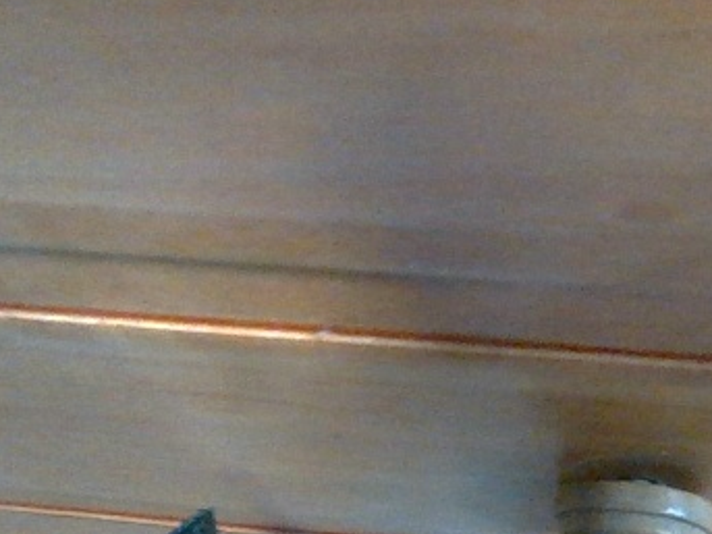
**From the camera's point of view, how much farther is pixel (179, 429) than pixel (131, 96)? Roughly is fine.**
approximately 4 centimetres

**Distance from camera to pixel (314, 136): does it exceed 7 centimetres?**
no

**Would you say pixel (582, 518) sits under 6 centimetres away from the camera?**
no

